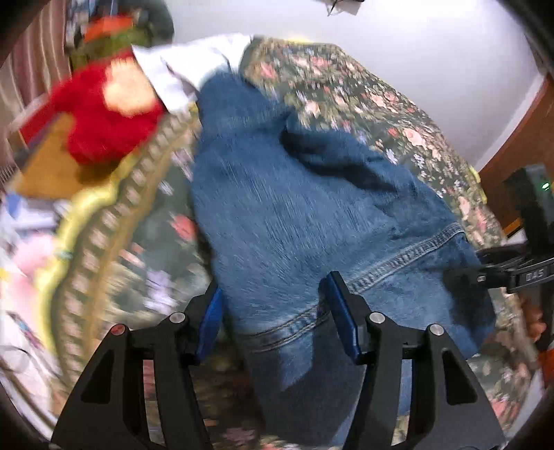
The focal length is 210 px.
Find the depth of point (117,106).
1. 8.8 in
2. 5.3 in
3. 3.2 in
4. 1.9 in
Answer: 1
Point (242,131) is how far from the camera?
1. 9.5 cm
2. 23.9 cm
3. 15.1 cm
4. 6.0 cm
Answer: 3
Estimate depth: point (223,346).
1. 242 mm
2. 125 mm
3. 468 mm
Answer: 2
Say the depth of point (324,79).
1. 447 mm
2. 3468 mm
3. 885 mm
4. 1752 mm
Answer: 1
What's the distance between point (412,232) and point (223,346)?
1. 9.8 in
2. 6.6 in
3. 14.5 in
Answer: 2
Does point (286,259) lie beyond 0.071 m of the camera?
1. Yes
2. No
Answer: 1
